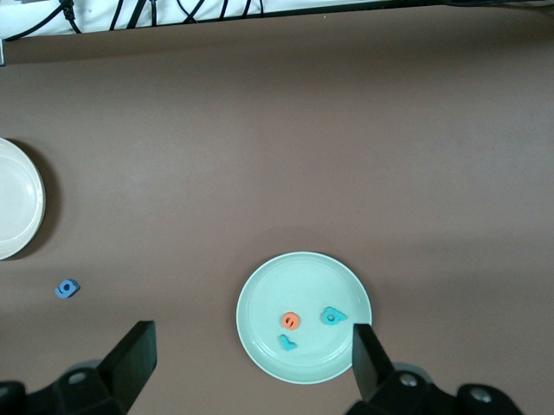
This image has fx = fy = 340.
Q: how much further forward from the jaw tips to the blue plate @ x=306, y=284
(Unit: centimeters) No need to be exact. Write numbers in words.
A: Thirty-three centimetres.
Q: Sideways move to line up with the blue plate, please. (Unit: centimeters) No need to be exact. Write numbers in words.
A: Right six centimetres.
